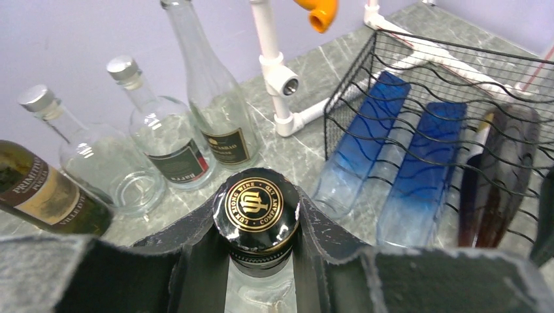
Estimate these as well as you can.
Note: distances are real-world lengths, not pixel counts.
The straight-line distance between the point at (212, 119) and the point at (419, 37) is 451mm.
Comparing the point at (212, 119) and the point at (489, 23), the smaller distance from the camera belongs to the point at (212, 119).
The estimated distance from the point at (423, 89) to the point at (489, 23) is 318mm.
